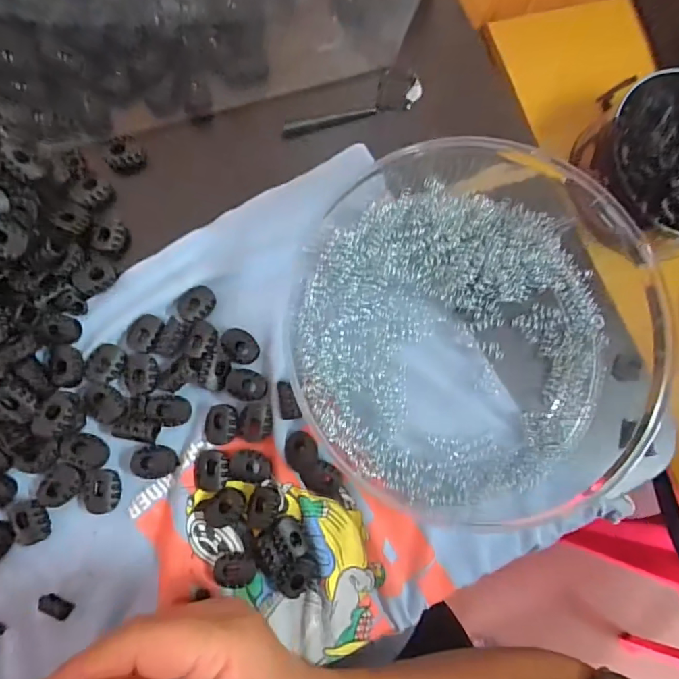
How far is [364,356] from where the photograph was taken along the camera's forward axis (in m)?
0.266

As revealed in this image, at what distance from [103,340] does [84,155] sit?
0.112m

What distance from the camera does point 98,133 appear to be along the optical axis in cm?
29.3

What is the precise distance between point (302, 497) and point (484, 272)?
16.5 centimetres

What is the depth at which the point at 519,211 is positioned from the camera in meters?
0.289

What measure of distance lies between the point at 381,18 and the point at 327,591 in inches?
14.40

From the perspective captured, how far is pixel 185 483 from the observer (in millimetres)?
251

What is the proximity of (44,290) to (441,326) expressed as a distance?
0.216m

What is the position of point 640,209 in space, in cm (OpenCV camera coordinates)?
(33.9, -14.5, 51.6)

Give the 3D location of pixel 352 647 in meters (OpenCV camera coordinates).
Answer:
(0.008, 0.167, 0.248)

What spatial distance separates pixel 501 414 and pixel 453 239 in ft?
0.349

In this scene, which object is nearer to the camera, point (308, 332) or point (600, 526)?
point (308, 332)

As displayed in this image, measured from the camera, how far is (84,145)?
289 mm

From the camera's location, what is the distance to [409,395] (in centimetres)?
26.4

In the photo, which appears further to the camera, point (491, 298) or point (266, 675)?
point (491, 298)

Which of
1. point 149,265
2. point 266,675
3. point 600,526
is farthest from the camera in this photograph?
point 600,526

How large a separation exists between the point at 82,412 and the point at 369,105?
256 millimetres

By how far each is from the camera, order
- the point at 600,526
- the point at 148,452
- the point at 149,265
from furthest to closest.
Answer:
the point at 600,526, the point at 149,265, the point at 148,452

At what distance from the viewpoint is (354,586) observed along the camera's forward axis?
0.824ft

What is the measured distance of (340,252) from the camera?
274 mm

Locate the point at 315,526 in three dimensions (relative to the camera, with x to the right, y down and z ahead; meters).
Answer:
(-0.012, 0.102, 0.252)

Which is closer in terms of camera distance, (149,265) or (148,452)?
(148,452)

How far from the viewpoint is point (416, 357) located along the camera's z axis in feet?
0.881
